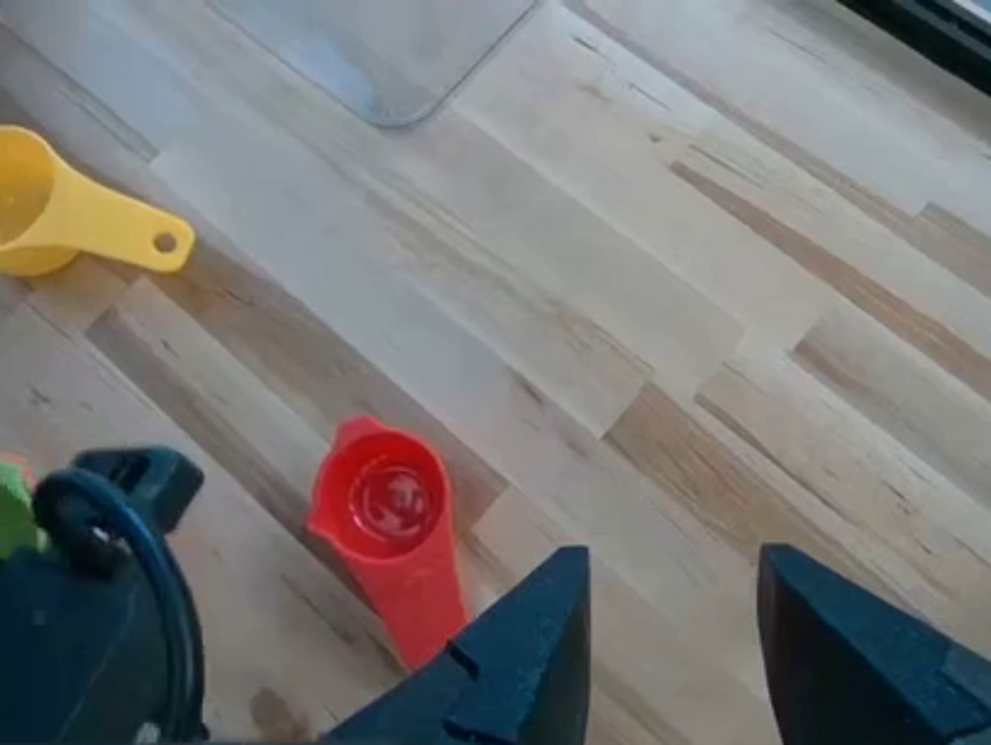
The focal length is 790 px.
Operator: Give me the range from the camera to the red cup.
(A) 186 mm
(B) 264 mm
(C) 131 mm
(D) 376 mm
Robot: (D)
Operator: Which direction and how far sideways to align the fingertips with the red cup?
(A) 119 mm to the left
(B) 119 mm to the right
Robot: (A)
